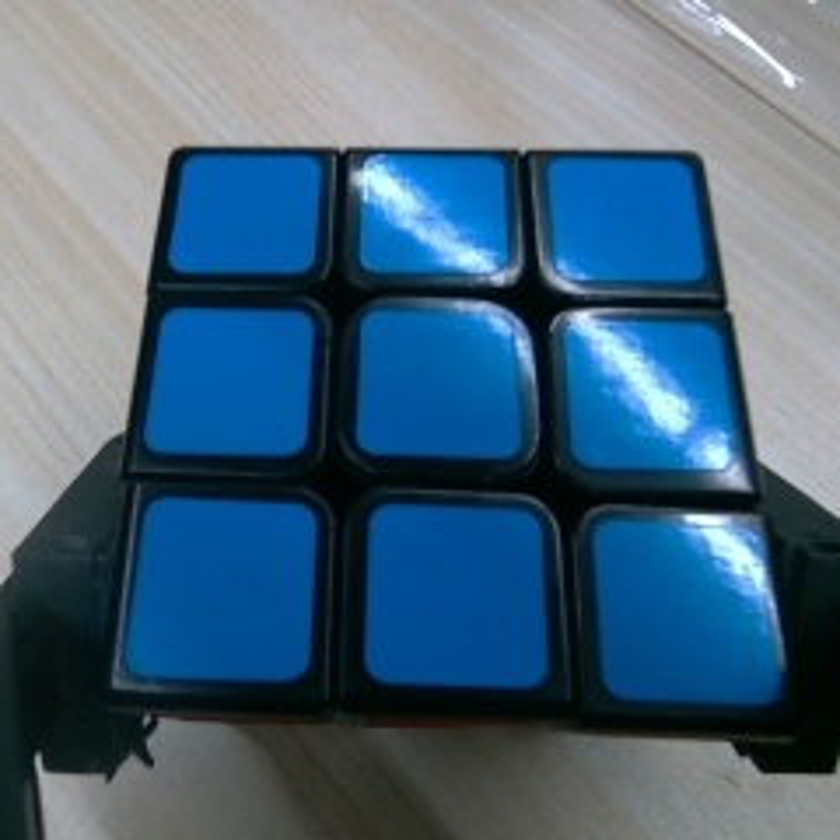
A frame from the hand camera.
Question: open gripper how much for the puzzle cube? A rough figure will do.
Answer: 55 millimetres

